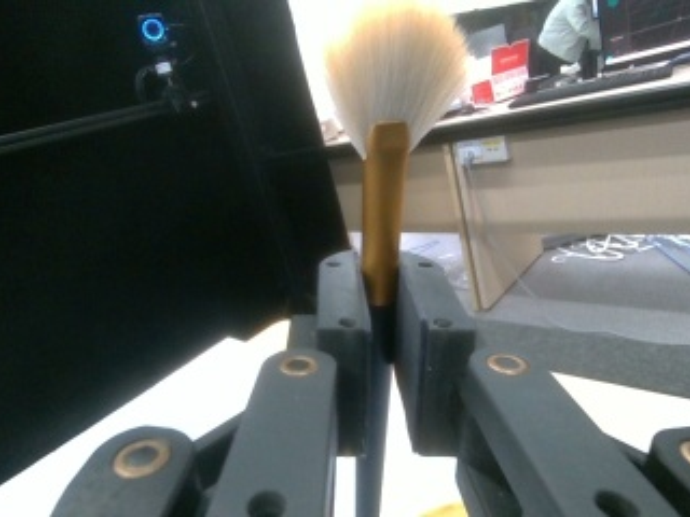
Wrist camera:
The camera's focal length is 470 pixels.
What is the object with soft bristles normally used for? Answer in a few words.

Applying makeup powder

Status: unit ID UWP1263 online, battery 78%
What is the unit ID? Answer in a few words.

UWP1263

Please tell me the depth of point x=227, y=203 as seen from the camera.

143 centimetres.

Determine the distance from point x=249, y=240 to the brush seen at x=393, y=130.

roughly 144 centimetres

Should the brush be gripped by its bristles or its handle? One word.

Handle

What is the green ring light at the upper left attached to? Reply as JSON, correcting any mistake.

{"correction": "the ring light is blue, not green", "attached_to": "a small dark device"}

